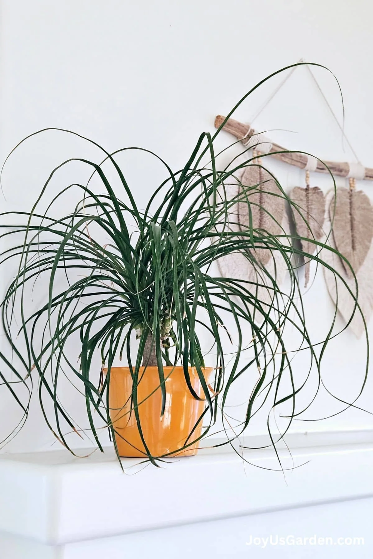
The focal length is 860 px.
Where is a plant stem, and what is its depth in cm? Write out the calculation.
Location: (149, 352)
Edge pixels: (149, 334), (149, 366)
Apparent size = 366 - 334 = 32 px
True size ≈ 5.2 cm
Depth = focal length · true size / apparent size = 860 · 5.2 / 32 = 139.8 cm
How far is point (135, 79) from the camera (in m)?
1.62
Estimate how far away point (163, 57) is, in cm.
165.9
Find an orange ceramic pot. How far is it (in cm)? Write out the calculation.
Location: (150, 411)
Edge pixels: (109, 406), (200, 416)
Apparent size = √((200 - 109)² + (416 - 406)²) = 92 px
True size ≈ 14.1 cm
Depth = focal length · true size / apparent size = 860 · 14.1 / 92 = 131.8 cm
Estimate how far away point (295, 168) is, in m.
1.80
